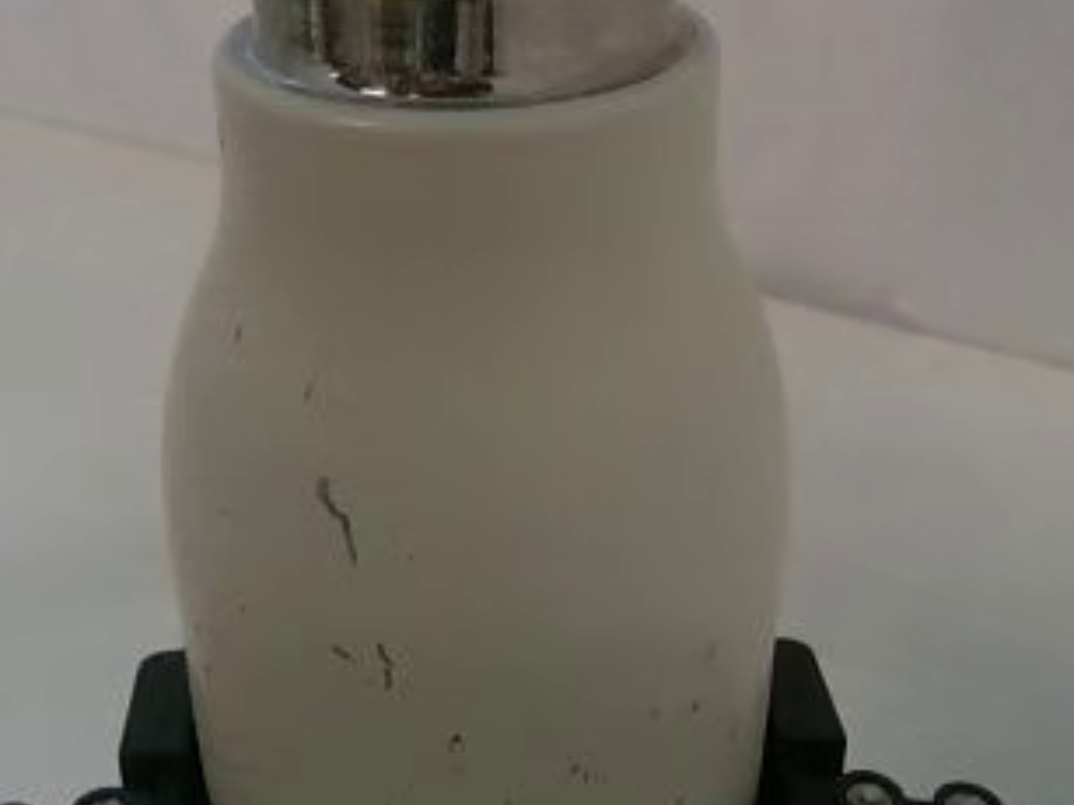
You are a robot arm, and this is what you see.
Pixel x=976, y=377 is 0mm above the work surface.
